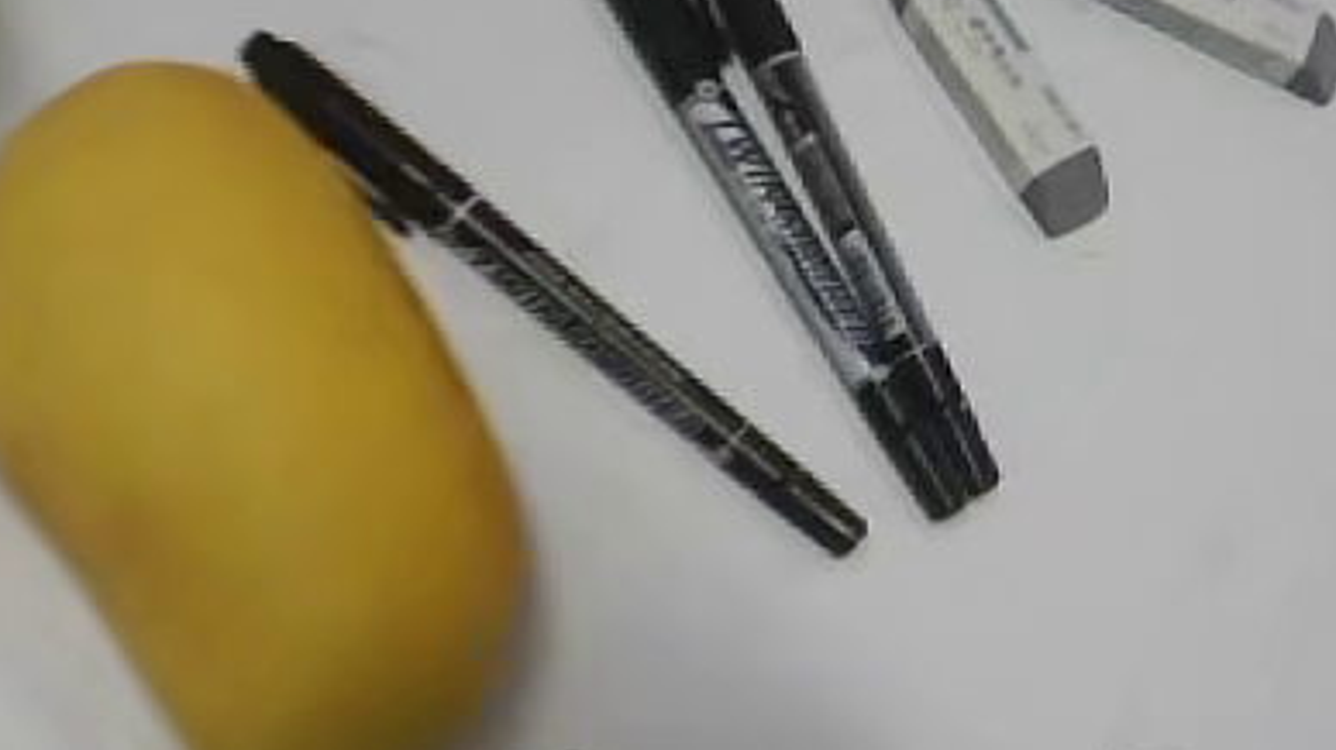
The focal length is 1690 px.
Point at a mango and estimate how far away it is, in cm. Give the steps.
Position in the image: (232, 479)
Endpoints: (31, 119), (453, 739)
Span in pixels = √((453 − 31)² + (739 − 119)²) = 750 px
Real span ≈ 11.0 cm
Depth = focal length × real span / span in pixels = 1690 × 11.0 / 750 = 24.8 cm
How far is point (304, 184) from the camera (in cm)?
24.9
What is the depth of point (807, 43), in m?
0.332
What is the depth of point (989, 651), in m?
0.296
